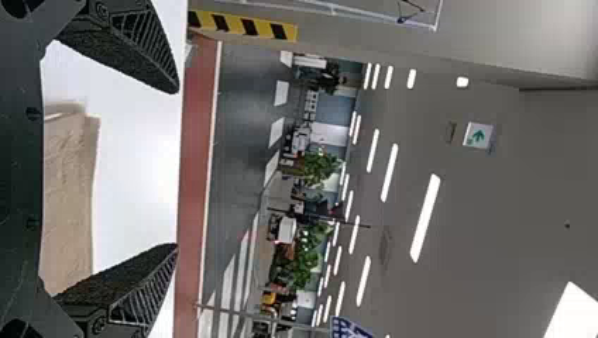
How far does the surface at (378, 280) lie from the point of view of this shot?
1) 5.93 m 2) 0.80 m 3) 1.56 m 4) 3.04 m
1) 5.93 m
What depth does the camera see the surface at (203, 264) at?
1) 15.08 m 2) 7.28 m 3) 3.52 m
3) 3.52 m
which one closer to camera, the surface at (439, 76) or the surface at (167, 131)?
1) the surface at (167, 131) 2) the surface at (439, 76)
1) the surface at (167, 131)
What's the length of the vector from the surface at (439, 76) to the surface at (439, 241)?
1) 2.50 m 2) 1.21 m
1) 2.50 m
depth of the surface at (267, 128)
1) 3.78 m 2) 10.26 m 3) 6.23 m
3) 6.23 m
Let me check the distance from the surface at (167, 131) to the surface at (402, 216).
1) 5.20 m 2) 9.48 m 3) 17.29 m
1) 5.20 m
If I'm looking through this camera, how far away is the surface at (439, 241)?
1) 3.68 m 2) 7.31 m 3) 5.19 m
1) 3.68 m
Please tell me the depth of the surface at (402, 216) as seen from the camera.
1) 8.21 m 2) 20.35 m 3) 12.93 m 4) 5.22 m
4) 5.22 m
